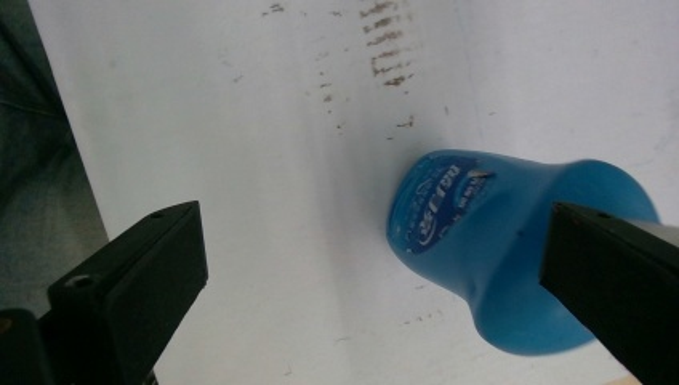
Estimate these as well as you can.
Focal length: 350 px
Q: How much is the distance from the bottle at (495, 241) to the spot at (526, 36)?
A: I get 9 inches.
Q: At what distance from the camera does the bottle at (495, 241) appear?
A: Approximately 6 inches.
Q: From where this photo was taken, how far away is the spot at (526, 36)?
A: 11 inches or so.
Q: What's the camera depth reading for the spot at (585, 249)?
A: It's 3 inches away.
